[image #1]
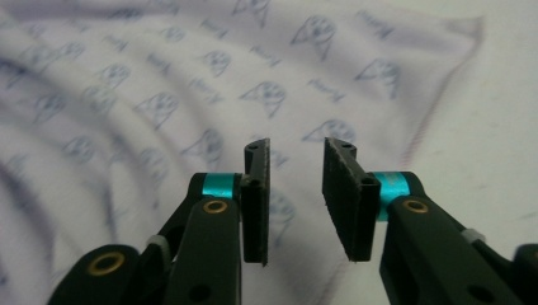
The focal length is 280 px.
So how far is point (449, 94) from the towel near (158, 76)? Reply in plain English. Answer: That's roughly 20.0 cm.
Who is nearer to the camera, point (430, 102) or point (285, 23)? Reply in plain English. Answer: point (430, 102)
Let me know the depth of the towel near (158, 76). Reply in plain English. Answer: It's 19.9 cm away.
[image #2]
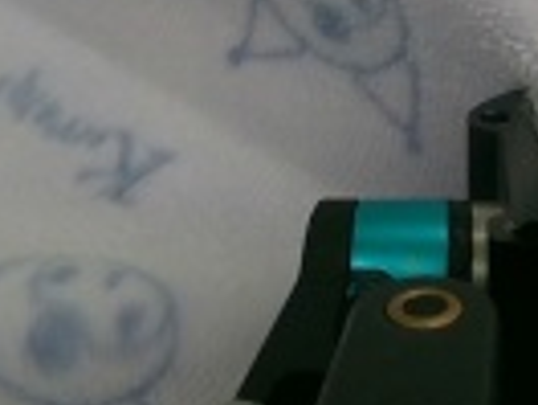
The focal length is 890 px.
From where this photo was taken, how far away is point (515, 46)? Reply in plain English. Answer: About 11.0 cm.
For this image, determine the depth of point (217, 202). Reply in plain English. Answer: Approximately 11.2 cm.
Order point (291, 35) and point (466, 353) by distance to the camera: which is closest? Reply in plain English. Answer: Point (466, 353) is closest.
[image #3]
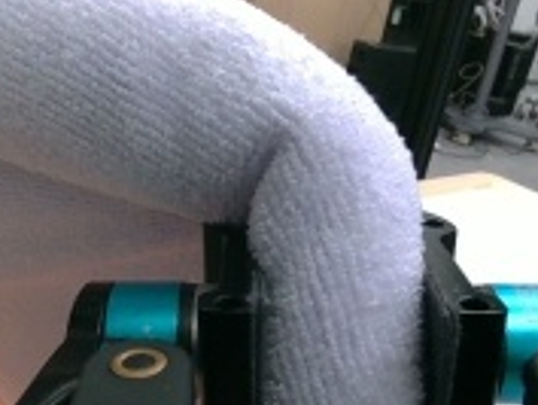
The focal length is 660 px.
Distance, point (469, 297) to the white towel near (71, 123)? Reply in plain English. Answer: It comes to 5.3 cm.
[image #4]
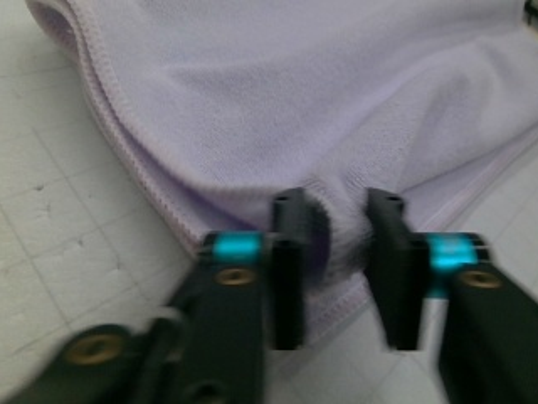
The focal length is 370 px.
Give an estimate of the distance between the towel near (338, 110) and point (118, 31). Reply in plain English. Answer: Roughly 9.7 cm.
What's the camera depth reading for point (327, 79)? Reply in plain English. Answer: Roughly 17.6 cm.
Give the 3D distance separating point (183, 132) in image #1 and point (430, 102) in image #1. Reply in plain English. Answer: roughly 15.9 cm
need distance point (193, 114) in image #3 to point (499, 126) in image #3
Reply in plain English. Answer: 407.1 cm
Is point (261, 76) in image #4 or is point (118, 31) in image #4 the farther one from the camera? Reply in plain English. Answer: Farther: point (261, 76) in image #4
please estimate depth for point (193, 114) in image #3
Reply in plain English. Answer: It's about 8.3 cm away.
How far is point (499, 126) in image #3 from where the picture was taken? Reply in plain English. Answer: Maybe 389.5 cm.
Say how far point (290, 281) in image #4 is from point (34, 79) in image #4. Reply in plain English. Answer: That's roughly 14.2 cm.
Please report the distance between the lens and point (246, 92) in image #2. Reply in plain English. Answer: I'd say 12.3 cm.
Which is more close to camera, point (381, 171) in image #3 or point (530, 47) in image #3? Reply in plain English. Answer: I'd say point (381, 171) in image #3.
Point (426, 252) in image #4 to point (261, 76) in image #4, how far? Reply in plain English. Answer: It comes to 11.9 cm.
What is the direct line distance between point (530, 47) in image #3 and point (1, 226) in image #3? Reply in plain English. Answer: Estimated: 449.6 cm.
